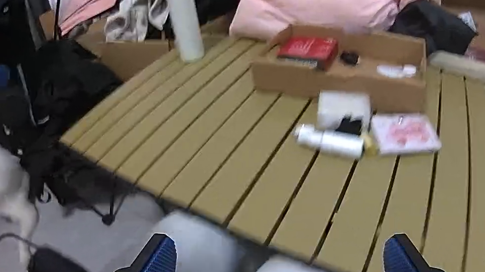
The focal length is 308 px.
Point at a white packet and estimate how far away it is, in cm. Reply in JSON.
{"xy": [344, 105], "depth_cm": 46.8}
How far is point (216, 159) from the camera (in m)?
0.454
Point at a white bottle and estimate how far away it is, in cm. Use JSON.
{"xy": [328, 139], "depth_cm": 43.6}
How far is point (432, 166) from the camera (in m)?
0.414
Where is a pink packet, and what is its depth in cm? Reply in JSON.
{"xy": [405, 134], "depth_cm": 44.4}
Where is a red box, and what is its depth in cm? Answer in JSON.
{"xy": [308, 49], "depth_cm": 61.8}
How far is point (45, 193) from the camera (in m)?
0.877
